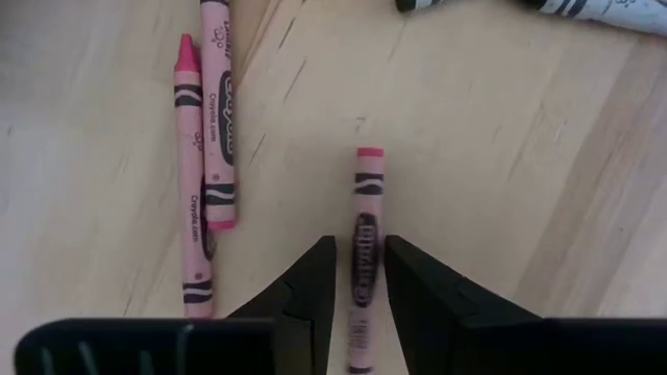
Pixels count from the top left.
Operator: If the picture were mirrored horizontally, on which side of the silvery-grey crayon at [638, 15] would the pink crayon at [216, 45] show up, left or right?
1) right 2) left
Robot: 1
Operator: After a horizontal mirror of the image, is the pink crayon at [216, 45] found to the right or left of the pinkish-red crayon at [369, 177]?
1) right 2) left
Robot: 1
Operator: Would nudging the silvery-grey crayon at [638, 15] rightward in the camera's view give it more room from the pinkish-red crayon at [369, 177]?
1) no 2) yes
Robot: 2
